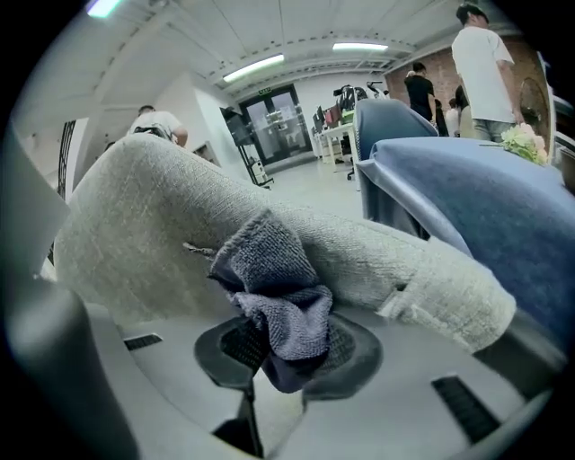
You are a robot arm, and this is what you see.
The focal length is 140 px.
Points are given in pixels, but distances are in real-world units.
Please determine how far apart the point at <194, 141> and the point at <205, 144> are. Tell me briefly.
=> Approximately 27 centimeters.
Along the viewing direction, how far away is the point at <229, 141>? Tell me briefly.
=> The point at <229, 141> sits about 255 centimeters away.
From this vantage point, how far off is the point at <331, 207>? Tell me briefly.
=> It's roughly 149 centimeters from the lens.
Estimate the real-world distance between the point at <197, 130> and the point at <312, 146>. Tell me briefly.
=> It comes to 371 centimeters.
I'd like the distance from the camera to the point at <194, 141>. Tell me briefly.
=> It's 193 centimeters away.
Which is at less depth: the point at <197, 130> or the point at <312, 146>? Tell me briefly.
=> Going with the point at <197, 130>.
